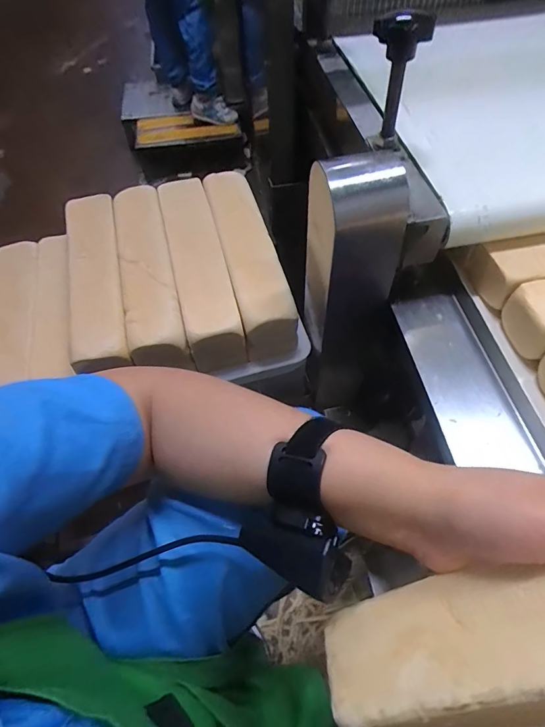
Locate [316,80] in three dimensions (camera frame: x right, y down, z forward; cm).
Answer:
(7.8, -50.4, 72.3)

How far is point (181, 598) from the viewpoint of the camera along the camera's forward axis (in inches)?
13.27

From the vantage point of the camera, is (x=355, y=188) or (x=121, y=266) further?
(x=121, y=266)

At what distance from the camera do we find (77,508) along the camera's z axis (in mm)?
267

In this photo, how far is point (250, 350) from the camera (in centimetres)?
58.0

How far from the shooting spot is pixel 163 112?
243.1 cm

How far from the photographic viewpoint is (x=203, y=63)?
2198 mm

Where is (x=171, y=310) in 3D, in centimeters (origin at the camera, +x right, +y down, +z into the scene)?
(-13.8, -7.3, 55.6)

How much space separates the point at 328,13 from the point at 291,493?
97.1cm

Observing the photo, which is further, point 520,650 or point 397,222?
point 397,222

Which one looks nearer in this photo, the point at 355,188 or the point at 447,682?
the point at 447,682

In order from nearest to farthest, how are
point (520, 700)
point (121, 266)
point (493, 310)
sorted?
1. point (520, 700)
2. point (493, 310)
3. point (121, 266)

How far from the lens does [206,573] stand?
32.6 centimetres

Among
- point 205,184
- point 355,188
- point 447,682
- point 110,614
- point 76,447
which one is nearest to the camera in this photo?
point 447,682

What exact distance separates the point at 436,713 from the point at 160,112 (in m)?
2.940

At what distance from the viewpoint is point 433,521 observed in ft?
0.690

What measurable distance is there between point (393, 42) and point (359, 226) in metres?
0.197

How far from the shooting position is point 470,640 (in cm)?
19.9

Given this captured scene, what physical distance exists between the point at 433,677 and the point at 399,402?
1.399ft

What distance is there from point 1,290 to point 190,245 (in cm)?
36.4

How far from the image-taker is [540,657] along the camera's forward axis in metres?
0.176

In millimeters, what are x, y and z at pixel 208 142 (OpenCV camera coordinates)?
(-352, -1212, 2231)

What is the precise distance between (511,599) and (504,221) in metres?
0.391
